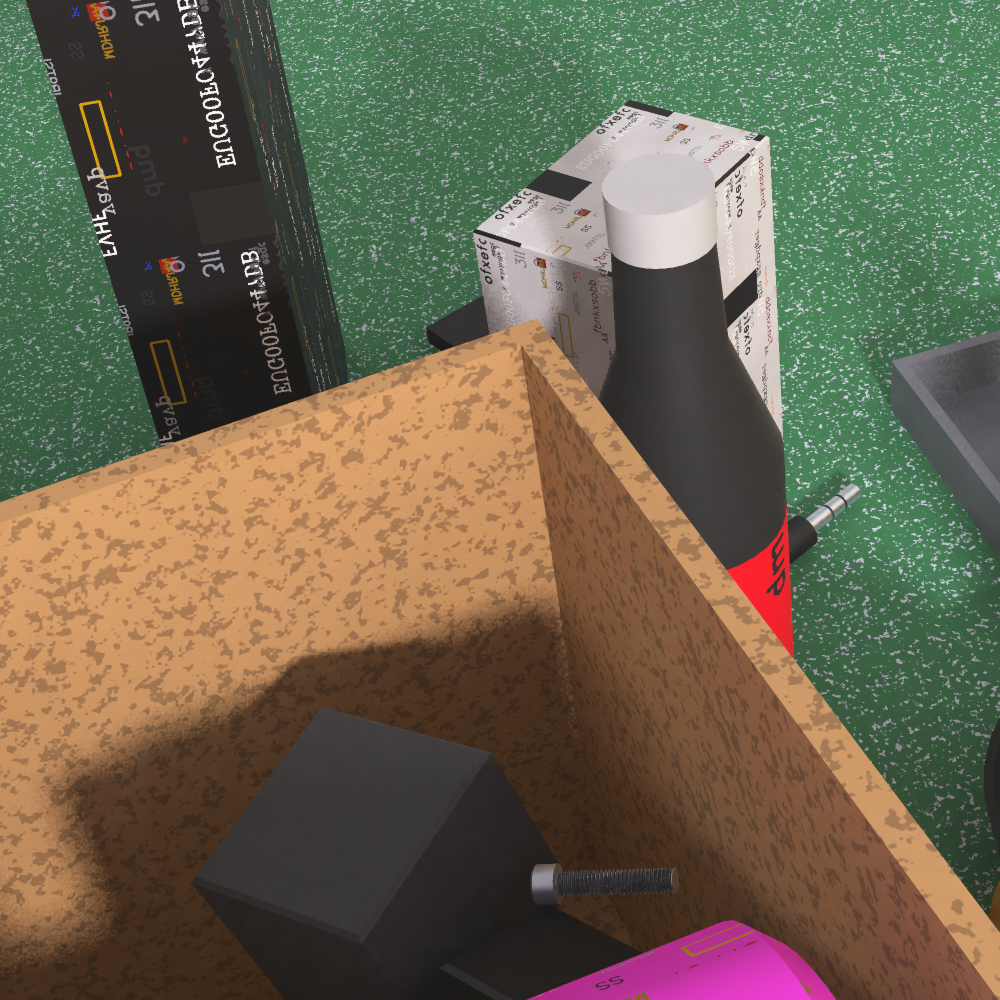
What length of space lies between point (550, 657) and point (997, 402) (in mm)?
302

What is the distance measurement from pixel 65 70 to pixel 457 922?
11.00 inches

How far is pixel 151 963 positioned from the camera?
0.600m

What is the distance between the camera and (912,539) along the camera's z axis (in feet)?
2.510

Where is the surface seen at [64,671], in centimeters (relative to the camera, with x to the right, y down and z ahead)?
(-11.1, 4.4, 52.4)

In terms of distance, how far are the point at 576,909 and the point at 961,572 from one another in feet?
0.663

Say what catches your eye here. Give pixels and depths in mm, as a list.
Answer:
- cube (373, 862): 465 mm

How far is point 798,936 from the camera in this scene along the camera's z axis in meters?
0.462

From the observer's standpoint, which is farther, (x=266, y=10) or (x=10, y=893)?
(x=266, y=10)

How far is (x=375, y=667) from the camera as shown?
56.5 cm

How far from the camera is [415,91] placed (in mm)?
1065

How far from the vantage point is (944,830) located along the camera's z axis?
661 mm

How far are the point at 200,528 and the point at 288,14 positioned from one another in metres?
0.694

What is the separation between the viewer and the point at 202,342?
66.4cm

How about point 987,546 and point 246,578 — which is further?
point 987,546

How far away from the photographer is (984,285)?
2.879 feet

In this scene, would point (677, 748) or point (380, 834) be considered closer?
point (380, 834)

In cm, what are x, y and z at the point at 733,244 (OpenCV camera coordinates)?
(7.9, -8.7, 69.6)
